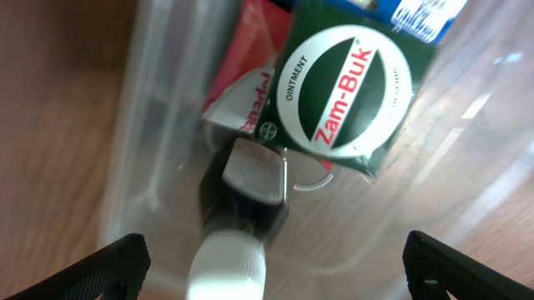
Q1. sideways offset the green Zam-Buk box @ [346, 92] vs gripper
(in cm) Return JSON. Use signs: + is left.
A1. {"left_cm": -3.4}

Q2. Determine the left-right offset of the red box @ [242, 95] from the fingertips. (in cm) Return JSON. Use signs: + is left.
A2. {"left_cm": 1.3}

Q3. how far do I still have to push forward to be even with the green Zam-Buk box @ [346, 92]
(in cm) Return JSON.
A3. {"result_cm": 4.3}

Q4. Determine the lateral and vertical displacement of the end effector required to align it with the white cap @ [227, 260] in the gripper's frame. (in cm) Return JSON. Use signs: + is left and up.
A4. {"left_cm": 1.4, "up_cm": -0.8}

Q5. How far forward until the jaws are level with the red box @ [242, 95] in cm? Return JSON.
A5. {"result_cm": 6.9}

